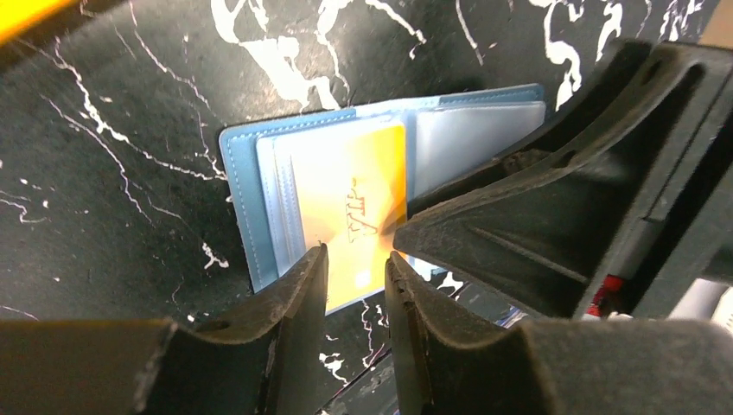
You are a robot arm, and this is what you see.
> distance from fingertips to the card near (349, 172) (centimeters)?
~4 cm
